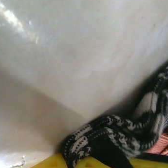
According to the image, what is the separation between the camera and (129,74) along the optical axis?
0.088 m

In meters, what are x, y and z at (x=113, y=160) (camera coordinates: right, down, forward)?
(0.014, 0.036, 0.088)

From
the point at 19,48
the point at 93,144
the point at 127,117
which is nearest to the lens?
the point at 19,48

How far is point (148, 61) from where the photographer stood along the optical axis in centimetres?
9.3

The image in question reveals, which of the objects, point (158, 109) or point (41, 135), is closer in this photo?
point (41, 135)

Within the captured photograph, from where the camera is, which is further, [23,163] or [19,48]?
[23,163]

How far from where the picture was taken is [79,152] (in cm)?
8.3

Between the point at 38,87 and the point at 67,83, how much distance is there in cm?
1.1

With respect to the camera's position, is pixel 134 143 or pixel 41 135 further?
pixel 134 143

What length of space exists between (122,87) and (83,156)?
0.036 meters

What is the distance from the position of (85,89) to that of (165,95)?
53 millimetres

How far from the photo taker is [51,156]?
0.086 m

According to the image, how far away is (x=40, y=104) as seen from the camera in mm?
61

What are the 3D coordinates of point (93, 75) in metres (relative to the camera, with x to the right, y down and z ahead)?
(0.003, -0.003, 0.070)

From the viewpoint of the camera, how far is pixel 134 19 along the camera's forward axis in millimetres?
66

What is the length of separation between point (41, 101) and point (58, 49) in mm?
18

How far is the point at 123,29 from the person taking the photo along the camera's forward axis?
6.6 cm

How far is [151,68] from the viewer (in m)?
0.099

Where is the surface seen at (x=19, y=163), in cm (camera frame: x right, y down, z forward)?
(-2.6, 3.2, 7.3)

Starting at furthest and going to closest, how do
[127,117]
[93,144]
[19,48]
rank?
[127,117] > [93,144] > [19,48]

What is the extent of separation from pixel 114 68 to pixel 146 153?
0.079 meters

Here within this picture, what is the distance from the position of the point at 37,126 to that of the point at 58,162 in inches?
0.93

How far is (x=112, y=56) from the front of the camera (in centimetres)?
7.1
